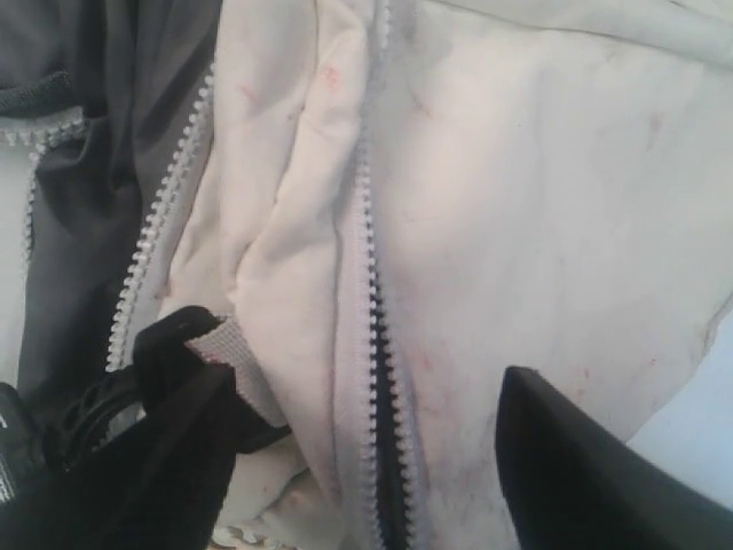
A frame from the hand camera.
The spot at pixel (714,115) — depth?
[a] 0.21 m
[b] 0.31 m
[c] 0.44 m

[b]

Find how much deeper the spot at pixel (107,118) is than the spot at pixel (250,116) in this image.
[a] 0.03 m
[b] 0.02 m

[a]

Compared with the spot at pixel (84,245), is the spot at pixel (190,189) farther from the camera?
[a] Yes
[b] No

[b]

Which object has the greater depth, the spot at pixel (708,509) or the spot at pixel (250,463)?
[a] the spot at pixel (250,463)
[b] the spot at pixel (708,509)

[a]

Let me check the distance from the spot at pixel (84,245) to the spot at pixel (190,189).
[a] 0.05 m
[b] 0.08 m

[a]

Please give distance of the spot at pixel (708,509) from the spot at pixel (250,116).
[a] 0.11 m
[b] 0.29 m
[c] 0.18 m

[a]

